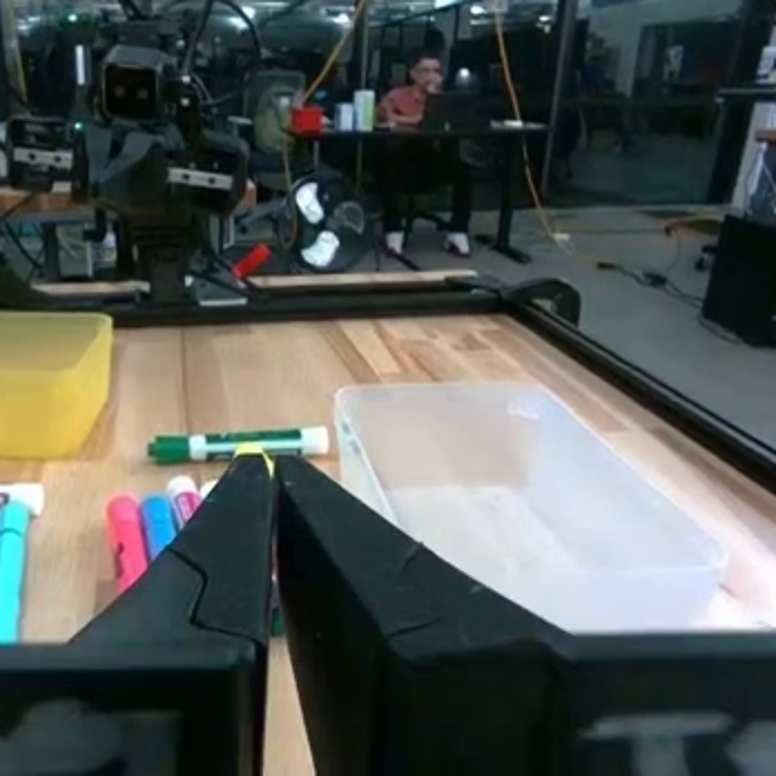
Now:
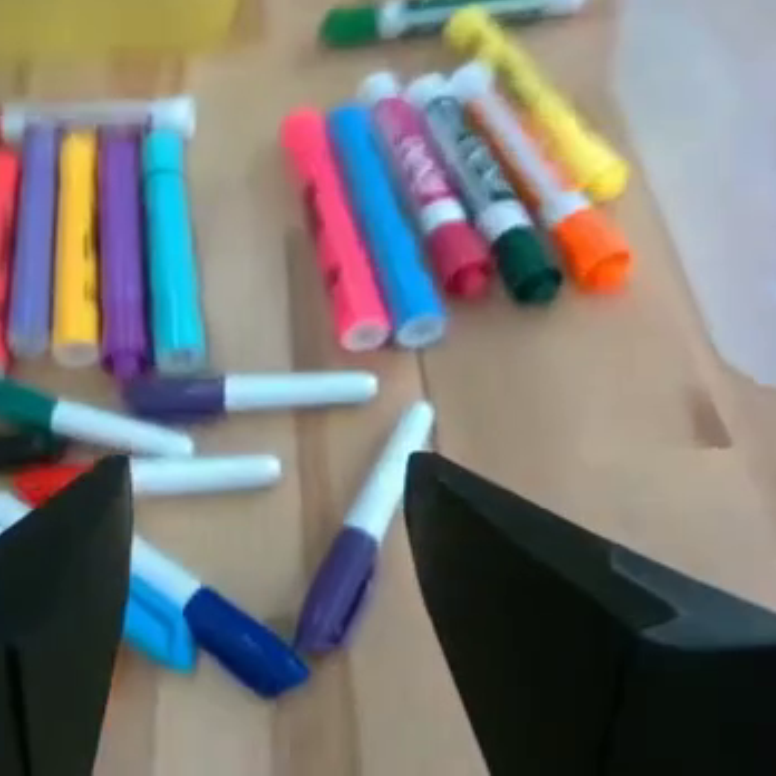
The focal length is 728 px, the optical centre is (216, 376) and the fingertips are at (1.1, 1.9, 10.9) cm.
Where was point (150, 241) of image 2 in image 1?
out of view
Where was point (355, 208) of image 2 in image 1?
[150, 562]
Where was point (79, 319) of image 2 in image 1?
out of view
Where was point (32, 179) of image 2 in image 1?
out of view
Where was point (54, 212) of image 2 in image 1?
out of view
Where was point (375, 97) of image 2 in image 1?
[177, 491]
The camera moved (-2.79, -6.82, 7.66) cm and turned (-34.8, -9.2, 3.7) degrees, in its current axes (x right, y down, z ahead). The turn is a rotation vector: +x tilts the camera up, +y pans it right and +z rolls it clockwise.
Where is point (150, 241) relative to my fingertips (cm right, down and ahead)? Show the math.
Match in image 1: out of view, so can't triangulate
Depth ≈ 28.6 cm
Right of the camera = (x - centre x) × depth / focal length = (150 - 216) × 28.6 / 728 = -2.6 cm
Down from the camera = (y - centre y) × depth / focal length = (241 - 376) × 28.6 / 728 = -5.3 cm
Offset = (right, down, depth) - fingertips = (-2.6, -5.3, 28.6) - (1.1, 1.9, 10.9) = (-3.7, -7.2, 17.7) cm
Between the fingers? no
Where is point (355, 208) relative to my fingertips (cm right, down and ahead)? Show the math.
Match in image 1: (150, 562)
Lens distortion: small
Without the rotation = (150, 562) rotated by (34.8, 9.2, -3.7) degrees = (268, 104)
Parallax in y = 104 - 208 = -104 px
Pixels from centre = 104 - 376 = -272 px
Depth = (focal length × move down - pixels from centre × move ahead) / parallax = (728 × (-6.82) - (-272) × 7.66) / (-104) = (-4964.96 - (-2083.52)) / (-104) = -2881.44 / (-104) = 27.7 cm
Right of the camera = (x - centre x) × depth / focal length = (355 - 216) × 27.7 / 728 = 5.3 cm
Down from the camera = (y - centre y) × depth / focal length = (208 - 376) × 27.7 / 728 = -6.4 cm
Offset = (right, down, depth) - fingertips = (5.3, -6.4, 27.7) - (1.1, 1.9, 10.9) = (4.2, -8.3, 16.8) cm
Between the fingers? no
